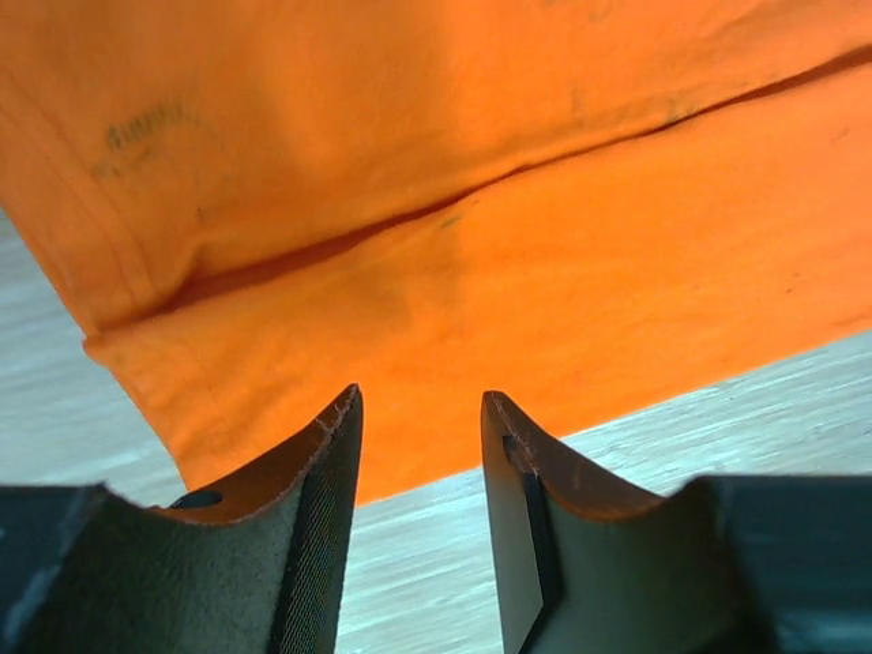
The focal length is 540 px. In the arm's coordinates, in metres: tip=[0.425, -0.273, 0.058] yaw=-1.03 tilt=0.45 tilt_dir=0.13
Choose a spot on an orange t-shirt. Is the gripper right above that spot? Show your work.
Orange t-shirt: pixel (586, 207)
Where the gripper would land: (403, 331)
Offset right in the picture: about 0.061 m
Offset up in the picture: about 0.041 m
Picture right, in the arm's axes = (cos(yaw), sin(yaw)) = (cos(-1.03), sin(-1.03)) = (0.515, -0.857)
Picture up, in the arm's axes = (-sin(yaw), cos(yaw)) = (0.857, 0.515)
Move = offset right * picture right + offset up * picture up = 0.061 * (0.515, -0.857) + 0.041 * (0.857, 0.515) = (0.067, -0.031) m
Target = tip + move = (0.425, -0.273) + (0.067, -0.031) = (0.492, -0.304) m
Length of the move = sqrt(0.067^2 + (-0.031)^2) = 0.074 m
Lined up (within 0.02 m)? 0.074 >= 0.02, so no
